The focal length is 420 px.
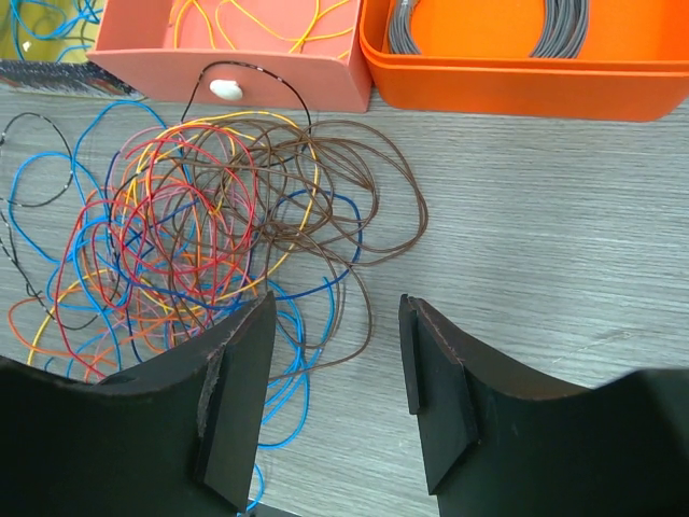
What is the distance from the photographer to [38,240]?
0.355 m

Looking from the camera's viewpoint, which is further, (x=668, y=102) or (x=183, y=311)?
(x=183, y=311)

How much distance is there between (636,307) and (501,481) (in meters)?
0.220

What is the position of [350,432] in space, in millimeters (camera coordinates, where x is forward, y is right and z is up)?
(267, 3, -111)

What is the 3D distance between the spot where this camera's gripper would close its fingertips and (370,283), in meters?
0.127

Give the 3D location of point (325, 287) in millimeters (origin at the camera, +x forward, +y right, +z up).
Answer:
(276, -13, -19)

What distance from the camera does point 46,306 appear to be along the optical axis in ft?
1.127

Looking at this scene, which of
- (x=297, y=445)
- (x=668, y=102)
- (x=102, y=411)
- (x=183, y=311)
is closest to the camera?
(x=102, y=411)

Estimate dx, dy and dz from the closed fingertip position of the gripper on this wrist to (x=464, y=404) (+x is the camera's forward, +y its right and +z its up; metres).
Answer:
(-0.073, 0.024, -0.009)

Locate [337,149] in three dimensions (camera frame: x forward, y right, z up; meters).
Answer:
(0.291, -0.006, 0.075)

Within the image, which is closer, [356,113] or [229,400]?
[229,400]

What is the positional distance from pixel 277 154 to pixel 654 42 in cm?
24.3

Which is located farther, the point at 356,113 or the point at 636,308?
the point at 356,113

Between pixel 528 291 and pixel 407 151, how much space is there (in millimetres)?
117

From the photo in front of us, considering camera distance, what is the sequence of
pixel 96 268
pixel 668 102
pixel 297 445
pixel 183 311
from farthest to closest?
pixel 96 268, pixel 183 311, pixel 297 445, pixel 668 102

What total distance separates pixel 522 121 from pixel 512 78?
1.84 inches

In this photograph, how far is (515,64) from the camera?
0.214 meters

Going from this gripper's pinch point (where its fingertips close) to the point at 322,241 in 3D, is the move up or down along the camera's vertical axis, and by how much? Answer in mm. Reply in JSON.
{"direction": "up", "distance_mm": 29}

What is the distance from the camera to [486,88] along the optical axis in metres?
0.239

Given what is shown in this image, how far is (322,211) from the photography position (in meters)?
0.286

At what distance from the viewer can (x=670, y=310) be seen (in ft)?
0.754

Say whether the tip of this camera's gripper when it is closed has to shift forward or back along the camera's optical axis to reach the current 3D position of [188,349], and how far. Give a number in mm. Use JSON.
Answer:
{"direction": "back", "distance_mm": 56}

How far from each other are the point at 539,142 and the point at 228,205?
21.1 centimetres

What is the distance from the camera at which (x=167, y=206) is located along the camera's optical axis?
322 mm

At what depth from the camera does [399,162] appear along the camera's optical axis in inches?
11.01

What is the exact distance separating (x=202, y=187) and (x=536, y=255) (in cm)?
23.4

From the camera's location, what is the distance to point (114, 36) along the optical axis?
295 millimetres
